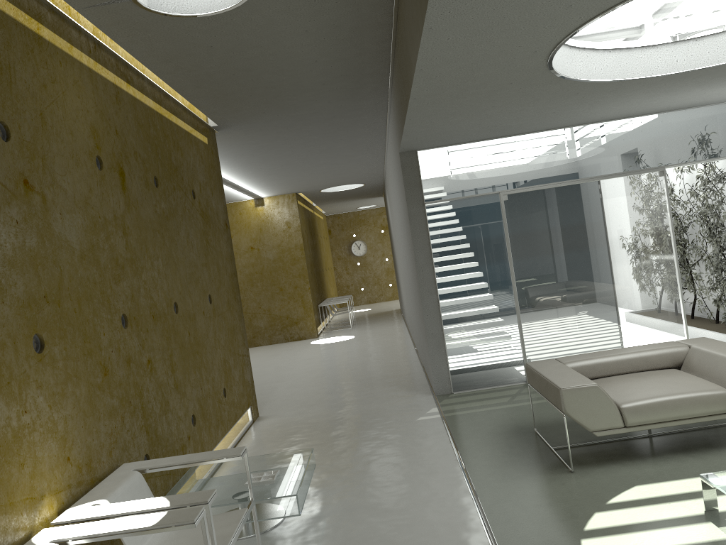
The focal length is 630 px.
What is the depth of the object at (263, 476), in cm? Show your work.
Endpoints: (250, 474), (279, 471)
True size ≈ 18.6 cm
Apparent size = √((279 − 250)² + (474 − 471)²) = 29 px
Distance = focal length × true size / apparent size = 630 × 18.6 / 29 = 404.1 cm
